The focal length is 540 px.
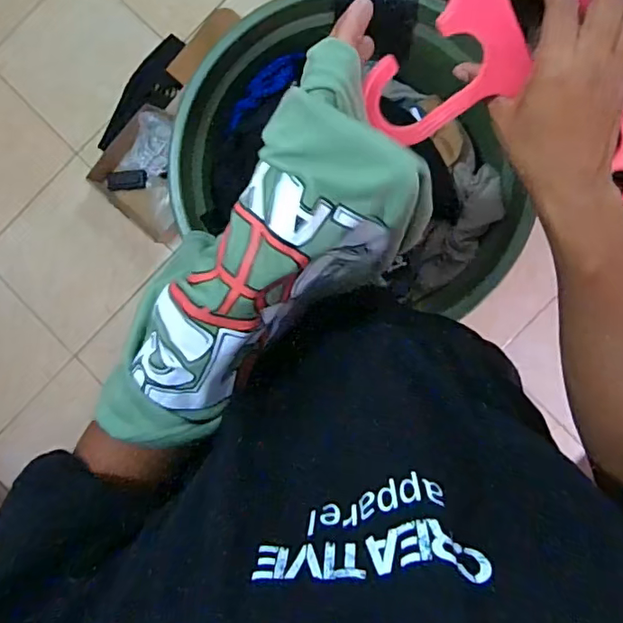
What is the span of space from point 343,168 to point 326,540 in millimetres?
185

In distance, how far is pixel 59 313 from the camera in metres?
1.679

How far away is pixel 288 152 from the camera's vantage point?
29.7cm

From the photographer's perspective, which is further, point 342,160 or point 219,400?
point 219,400

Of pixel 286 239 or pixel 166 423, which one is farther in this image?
pixel 166 423

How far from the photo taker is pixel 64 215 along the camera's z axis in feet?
4.980

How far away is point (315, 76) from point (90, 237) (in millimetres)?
1439

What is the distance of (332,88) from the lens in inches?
11.62

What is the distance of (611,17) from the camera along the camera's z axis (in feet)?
1.103

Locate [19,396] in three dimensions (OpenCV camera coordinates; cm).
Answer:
(-95.6, 26.3, 176.4)

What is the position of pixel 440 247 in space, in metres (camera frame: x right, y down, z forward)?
(0.173, -0.092, 0.733)

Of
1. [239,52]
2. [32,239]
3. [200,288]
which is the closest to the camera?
[200,288]

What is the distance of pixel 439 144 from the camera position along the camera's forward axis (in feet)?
2.415

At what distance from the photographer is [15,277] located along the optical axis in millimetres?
1588

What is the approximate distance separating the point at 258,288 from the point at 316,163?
3.19 inches

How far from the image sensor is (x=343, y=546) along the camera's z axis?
0.270 metres

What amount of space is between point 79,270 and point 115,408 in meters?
1.376

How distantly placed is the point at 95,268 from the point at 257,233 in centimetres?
145.6

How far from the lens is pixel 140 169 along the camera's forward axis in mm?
1451

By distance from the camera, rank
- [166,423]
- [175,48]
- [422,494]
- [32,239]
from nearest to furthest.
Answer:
[422,494], [166,423], [175,48], [32,239]

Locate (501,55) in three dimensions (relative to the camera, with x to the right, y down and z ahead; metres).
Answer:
(0.134, -0.182, 0.363)

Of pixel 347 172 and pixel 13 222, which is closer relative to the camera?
pixel 347 172

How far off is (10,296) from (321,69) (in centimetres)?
163.9
